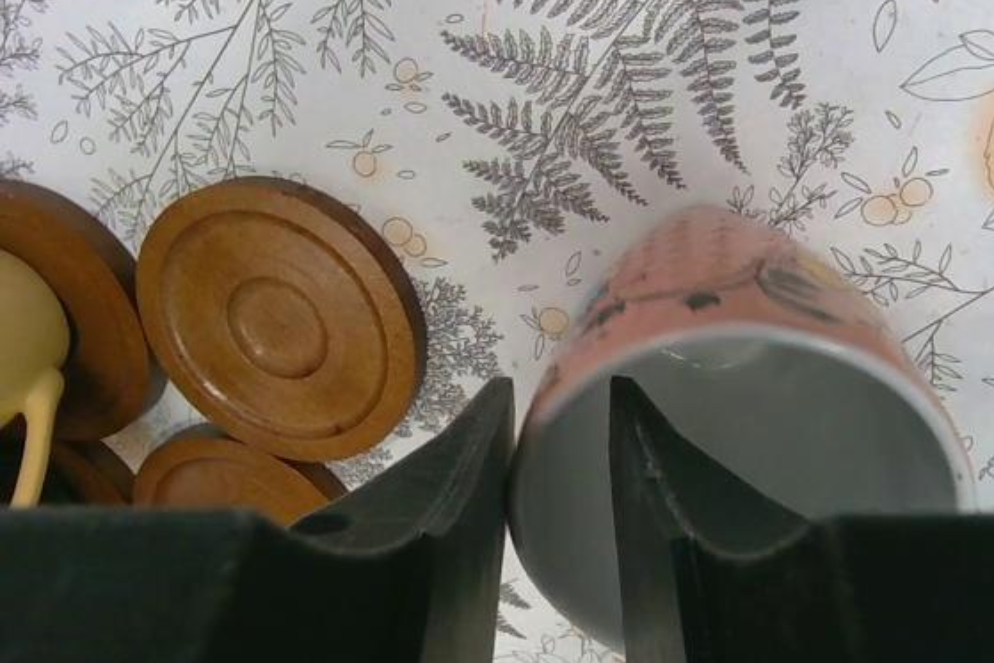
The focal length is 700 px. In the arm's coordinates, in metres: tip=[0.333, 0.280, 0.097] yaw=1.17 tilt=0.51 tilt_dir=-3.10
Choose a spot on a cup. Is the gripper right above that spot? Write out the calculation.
Cup: at (776, 368)
Going straight down, the gripper lands at: (563, 396)
Offset right in the image ≈ 0.048 m
Offset up in the image ≈ -0.018 m (as if seen from straight overhead; perspective puts the point's pixel above the landing spot)
Image right, in the arm's axes = (cos(yaw), sin(yaw)) = (cos(1.17), sin(1.17)) = (0.390, 0.921)
Image up, in the arm's axes = (-sin(yaw), cos(yaw)) = (-0.921, 0.390)
Move = offset right × image right + offset up × image up = 0.048 × (0.390, 0.921) + (-0.018) × (-0.921, 0.390) = (0.035, 0.037) m
New position = tip + move = (0.333, 0.280) + (0.035, 0.037) = (0.368, 0.317) m
Distance to move = √(0.035² + 0.037²) = 0.051 m
Lined up (within 0.02 m)? 0.051 ≥ 0.02, so no
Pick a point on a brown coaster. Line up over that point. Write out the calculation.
Brown coaster: at (281, 315)
Going straight down, the gripper lands at: (563, 396)
Offset right in the image ≈ -0.122 m
Offset up in the image ≈ -0.026 m (as if seen from straight overhead; perspective puts the point's pixel above the landing spot)
Image right, in the arm's axes = (cos(yaw), sin(yaw)) = (cos(1.17), sin(1.17)) = (0.390, 0.921)
Image up, in the arm's axes = (-sin(yaw), cos(yaw)) = (-0.921, 0.390)
Move = offset right × image right + offset up × image up = -0.122 × (0.390, 0.921) + (-0.026) × (-0.921, 0.390) = (-0.024, -0.123) m
New position = tip + move = (0.333, 0.280) + (-0.024, -0.123) = (0.309, 0.157) m
Distance to move = √((-0.024)² + (-0.123)²) = 0.125 m
Lined up already (within 0.02 m)? 0.125 ≥ 0.02, so no
